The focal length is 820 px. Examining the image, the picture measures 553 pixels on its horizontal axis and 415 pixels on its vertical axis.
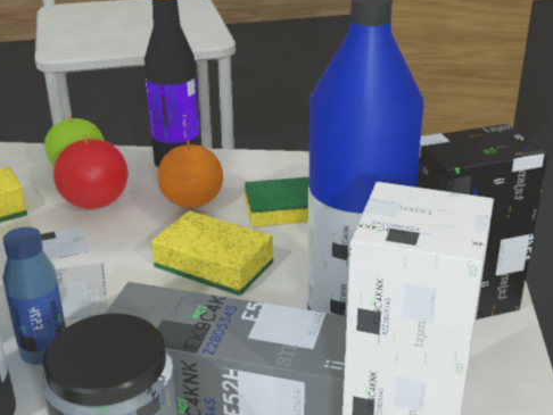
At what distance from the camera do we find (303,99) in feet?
8.902

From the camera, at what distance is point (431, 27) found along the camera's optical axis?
7.016ft

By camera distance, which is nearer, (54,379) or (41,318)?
(54,379)

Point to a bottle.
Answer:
(356, 143)

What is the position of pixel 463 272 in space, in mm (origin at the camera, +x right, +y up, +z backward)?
(109, -38, -474)

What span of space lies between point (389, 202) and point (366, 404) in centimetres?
13.8

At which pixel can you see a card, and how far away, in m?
(82, 290), 0.808 m

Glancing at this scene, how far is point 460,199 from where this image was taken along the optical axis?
0.527 metres

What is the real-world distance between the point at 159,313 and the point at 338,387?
0.530ft

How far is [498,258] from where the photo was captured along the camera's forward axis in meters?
0.732

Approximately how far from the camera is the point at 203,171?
0.905 meters

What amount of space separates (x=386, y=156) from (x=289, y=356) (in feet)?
0.550

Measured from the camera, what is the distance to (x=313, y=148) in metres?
0.635

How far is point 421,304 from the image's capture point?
1.622 ft

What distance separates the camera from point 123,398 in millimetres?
528

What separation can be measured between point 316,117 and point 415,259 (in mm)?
177

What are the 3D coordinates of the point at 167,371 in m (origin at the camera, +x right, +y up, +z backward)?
(-0.074, -0.112, -0.560)
